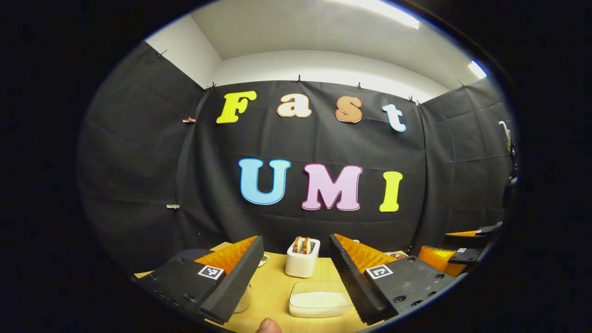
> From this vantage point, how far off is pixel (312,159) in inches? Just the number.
35.6
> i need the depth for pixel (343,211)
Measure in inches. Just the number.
32.5
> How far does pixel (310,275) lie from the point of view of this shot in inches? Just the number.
19.7
